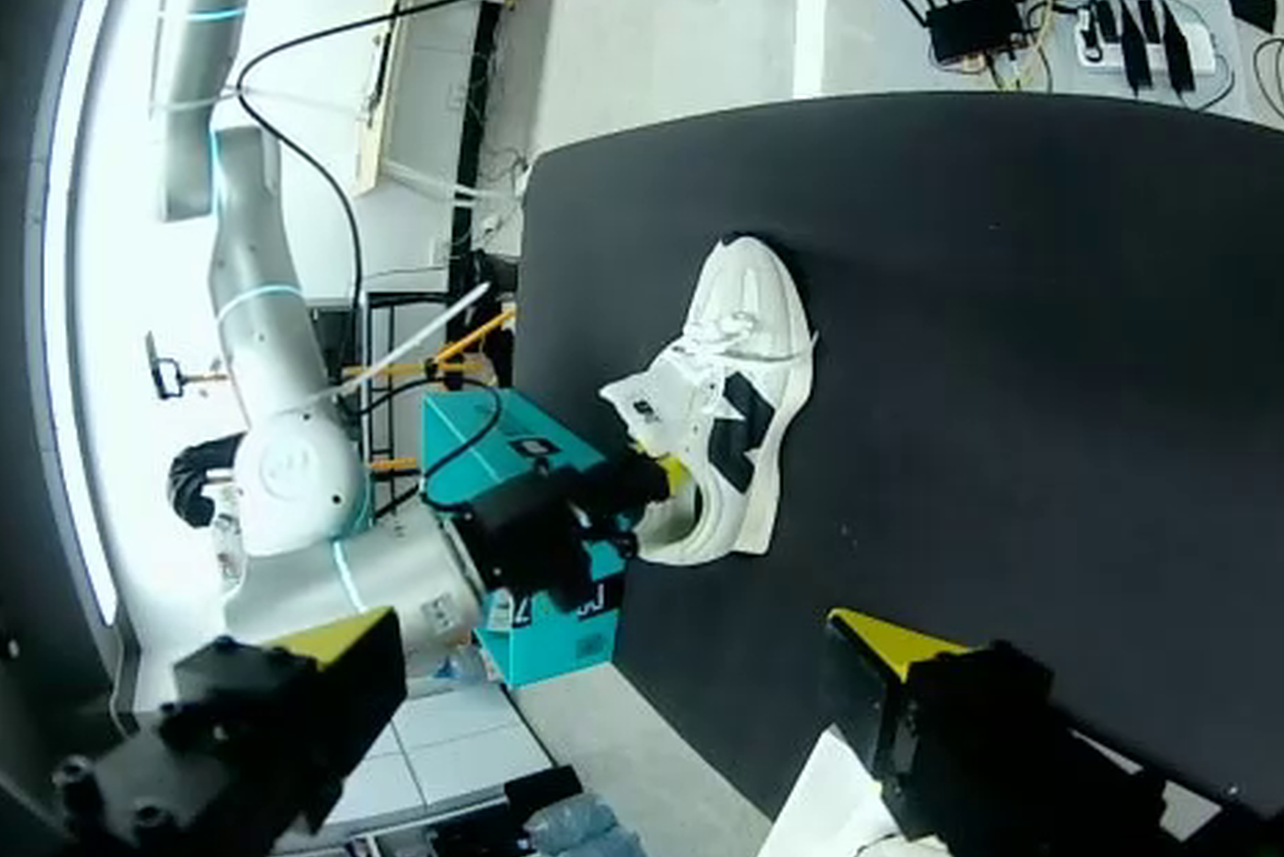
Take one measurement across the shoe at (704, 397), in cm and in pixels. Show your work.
True size ≈ 28.1 cm
Edges: (659, 560), (748, 239)
Size in pixels = √((748 - 659)² + (560 - 239)²) = 333 px
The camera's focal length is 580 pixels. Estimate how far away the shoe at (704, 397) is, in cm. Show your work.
Distance = focal length · true size / size in pixels = 580 · 28.1 / 333 = 48.9 cm
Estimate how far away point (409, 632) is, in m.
0.344
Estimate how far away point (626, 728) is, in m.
2.220
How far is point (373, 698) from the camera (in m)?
0.087
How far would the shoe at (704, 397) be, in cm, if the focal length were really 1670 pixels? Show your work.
Distance = focal length · true size / size in pixels = 1670 · 28.1 / 333 = 140.9 cm
